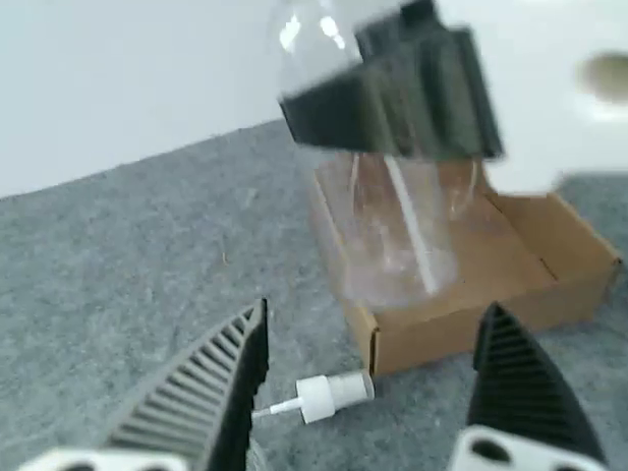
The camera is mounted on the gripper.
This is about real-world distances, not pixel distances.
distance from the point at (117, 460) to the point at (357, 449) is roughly 193mm
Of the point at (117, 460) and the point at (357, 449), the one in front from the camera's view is the point at (117, 460).
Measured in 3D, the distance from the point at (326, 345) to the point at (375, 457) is 75mm.
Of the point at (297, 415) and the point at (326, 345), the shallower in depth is the point at (297, 415).
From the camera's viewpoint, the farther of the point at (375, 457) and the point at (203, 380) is the point at (375, 457).
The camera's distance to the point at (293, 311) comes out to 316mm.
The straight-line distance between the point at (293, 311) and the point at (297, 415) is 79mm.
